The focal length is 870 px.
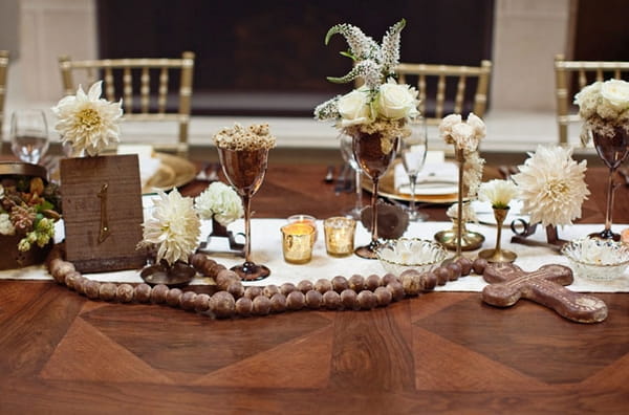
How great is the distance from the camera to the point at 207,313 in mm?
1445

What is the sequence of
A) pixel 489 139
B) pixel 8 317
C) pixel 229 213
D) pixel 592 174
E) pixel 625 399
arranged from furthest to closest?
pixel 489 139
pixel 592 174
pixel 229 213
pixel 8 317
pixel 625 399

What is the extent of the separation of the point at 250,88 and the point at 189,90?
6.83ft

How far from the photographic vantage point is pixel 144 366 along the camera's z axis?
126cm

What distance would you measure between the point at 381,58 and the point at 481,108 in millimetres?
1249

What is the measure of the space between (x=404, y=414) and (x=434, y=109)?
357 cm

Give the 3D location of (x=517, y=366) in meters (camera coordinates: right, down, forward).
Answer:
(0.29, 0.23, 1.25)

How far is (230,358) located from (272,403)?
15 centimetres

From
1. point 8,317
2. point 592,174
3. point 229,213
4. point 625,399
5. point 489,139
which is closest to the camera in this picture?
point 625,399

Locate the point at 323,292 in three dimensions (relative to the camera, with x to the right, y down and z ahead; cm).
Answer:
(2, 15, 149)

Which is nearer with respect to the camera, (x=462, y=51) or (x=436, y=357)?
(x=436, y=357)

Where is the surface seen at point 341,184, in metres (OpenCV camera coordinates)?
(0.07, -0.06, 2.22)

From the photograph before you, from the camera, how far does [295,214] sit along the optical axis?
1.97 m

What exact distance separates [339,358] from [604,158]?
0.81 metres

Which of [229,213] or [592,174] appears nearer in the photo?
[229,213]

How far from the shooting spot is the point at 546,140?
4.27 meters

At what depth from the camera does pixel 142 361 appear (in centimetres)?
127

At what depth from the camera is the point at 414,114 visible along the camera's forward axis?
62.2 inches

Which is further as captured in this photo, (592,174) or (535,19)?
(535,19)

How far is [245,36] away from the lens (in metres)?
4.89

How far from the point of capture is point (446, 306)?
4.83 feet

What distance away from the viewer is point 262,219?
1931mm

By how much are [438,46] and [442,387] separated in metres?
3.72
